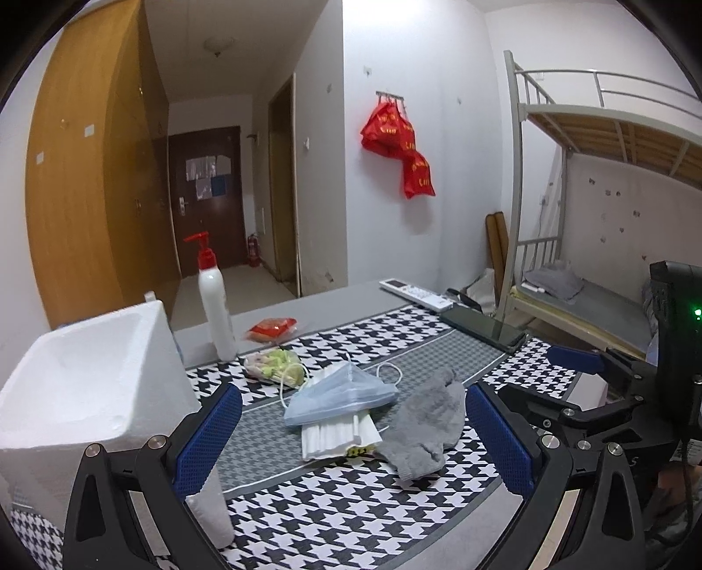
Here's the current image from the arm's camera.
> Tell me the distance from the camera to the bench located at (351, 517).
about 0.6 ft
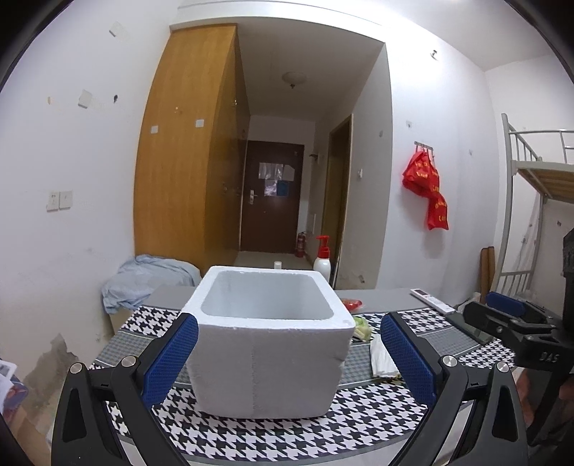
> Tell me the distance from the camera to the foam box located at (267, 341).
about 0.6 ft
